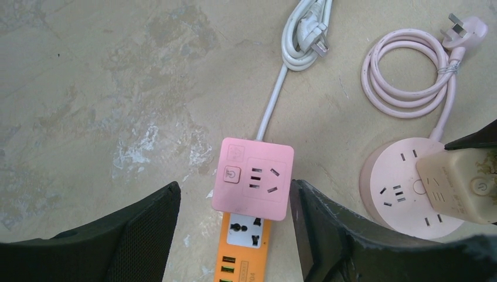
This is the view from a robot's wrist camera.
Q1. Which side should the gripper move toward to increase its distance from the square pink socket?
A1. left

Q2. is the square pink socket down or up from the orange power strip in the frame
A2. up

